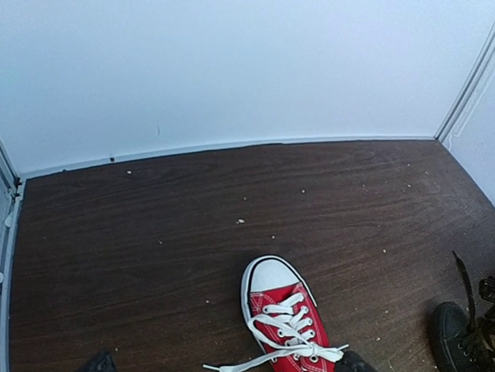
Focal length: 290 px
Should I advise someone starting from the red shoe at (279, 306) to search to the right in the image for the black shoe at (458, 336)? Yes.
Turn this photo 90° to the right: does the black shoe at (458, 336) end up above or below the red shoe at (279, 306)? Below.
